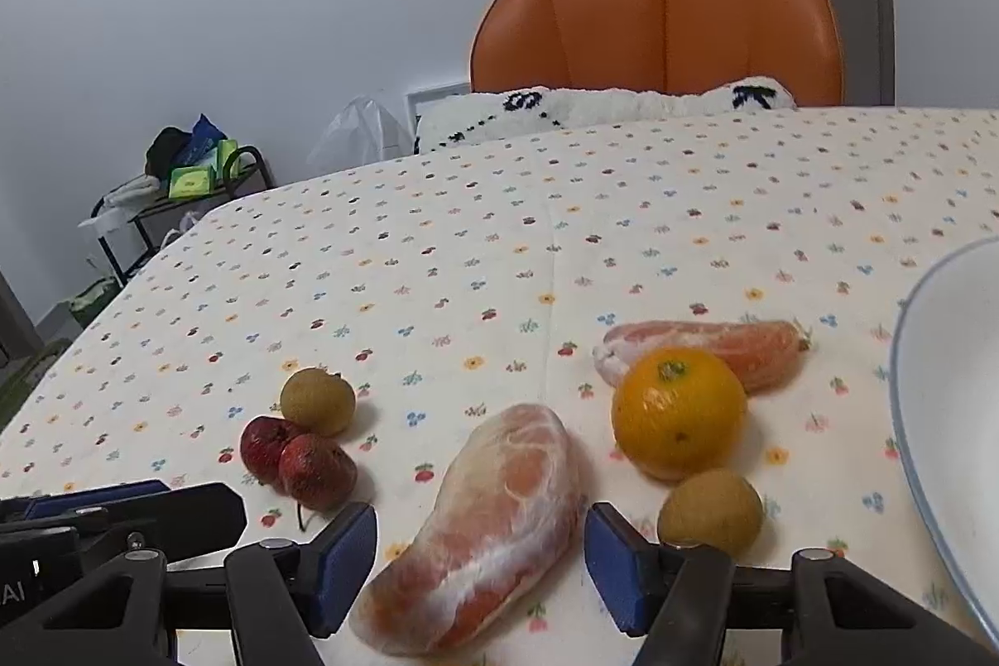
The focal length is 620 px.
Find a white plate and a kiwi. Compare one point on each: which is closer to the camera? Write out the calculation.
White plate: at (987, 305), depth ≈ 15.6 cm
Kiwi: at (316, 399), depth ≈ 21.8 cm
Depths: 15.6 < 21.8
Closer to the camera: white plate
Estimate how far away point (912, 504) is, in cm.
14.3
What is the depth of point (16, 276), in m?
2.135
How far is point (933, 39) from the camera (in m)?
1.018
